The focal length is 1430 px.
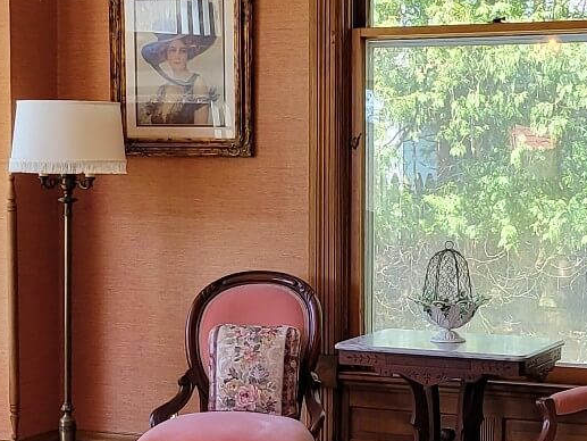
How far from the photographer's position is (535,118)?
5455 millimetres

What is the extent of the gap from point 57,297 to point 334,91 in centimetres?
152

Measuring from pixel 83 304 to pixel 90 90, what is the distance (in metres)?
0.90

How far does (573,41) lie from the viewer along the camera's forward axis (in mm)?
5383

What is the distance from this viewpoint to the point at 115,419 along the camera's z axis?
6.08 meters

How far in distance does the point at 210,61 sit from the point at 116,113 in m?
0.53

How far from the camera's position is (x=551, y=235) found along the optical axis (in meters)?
5.45

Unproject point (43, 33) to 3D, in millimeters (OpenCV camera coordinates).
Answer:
(-1035, -773, 5981)

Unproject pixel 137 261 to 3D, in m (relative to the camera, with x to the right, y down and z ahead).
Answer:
(-0.65, 0.17, 5.98)

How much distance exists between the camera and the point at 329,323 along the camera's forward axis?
565 cm

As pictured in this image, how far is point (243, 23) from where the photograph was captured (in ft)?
18.8

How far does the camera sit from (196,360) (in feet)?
18.1

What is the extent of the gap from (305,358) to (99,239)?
116 cm

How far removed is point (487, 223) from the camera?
5543 millimetres

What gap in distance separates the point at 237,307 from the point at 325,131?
0.77 metres

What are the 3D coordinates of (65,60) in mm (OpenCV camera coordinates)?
(-958, -668, 6051)

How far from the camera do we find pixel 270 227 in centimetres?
576

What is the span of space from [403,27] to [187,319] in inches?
56.2
